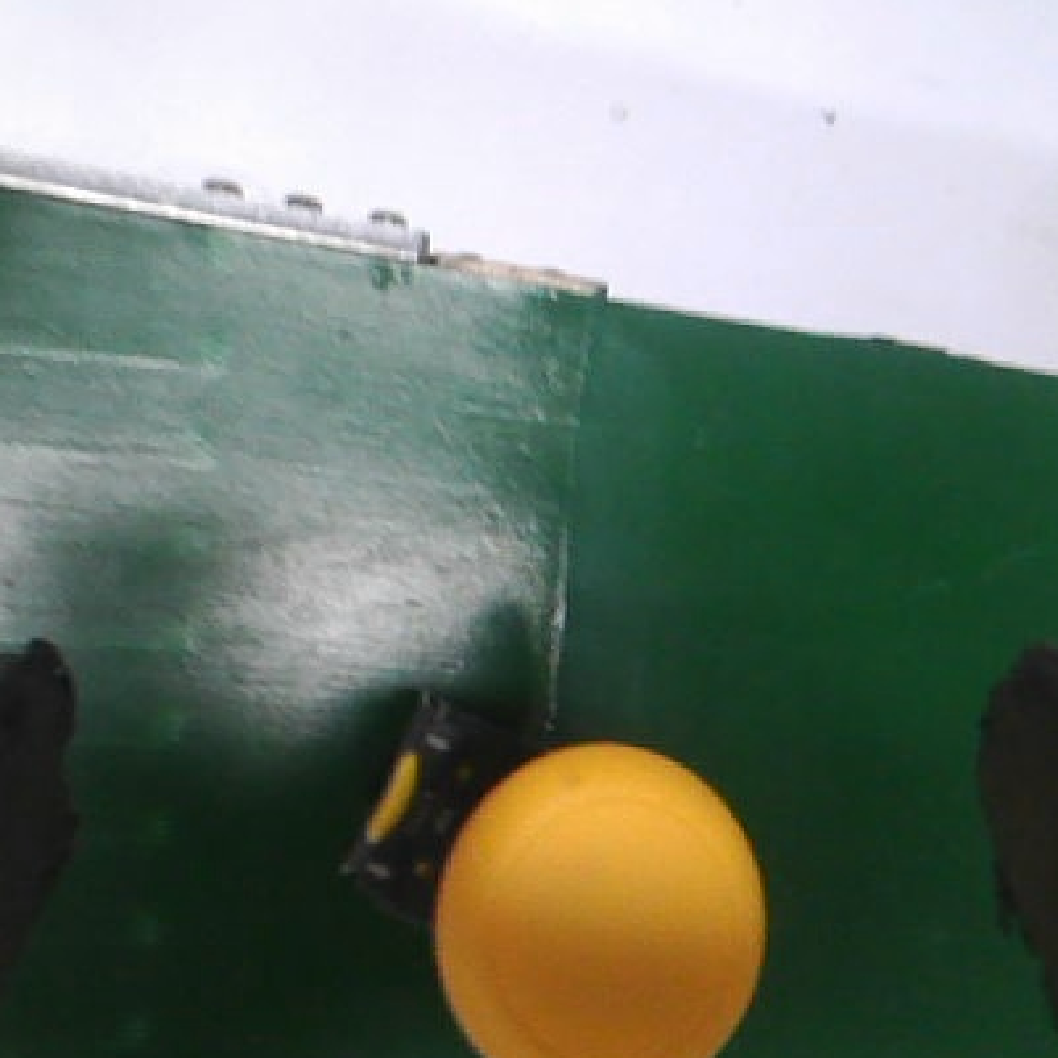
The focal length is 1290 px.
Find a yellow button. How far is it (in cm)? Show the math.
Position in the image: (600, 924)
Endpoints: (436, 926), (763, 926)
Apparent span = 763 - 436 = 327 px
Real span ≈ 4.0 cm
Depth = focal length * real span / apparent span = 1290 * 4.0 / 327 = 15.8 cm
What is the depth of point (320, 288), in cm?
21.5
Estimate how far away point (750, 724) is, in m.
0.229
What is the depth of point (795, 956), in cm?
22.8
